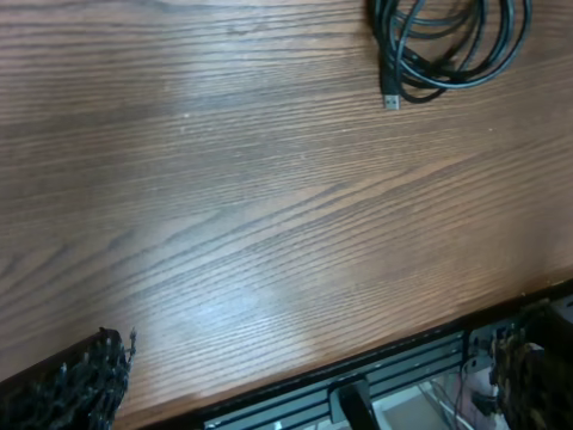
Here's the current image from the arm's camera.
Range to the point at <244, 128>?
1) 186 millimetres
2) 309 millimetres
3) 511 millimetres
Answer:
2
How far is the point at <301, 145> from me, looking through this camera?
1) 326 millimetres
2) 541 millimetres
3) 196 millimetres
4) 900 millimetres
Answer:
1
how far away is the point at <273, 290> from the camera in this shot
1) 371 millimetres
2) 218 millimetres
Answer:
1
